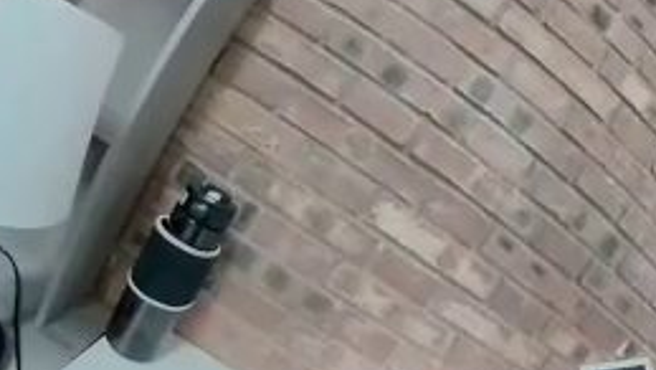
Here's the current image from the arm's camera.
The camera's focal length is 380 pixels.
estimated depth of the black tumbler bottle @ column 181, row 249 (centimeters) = 43.5
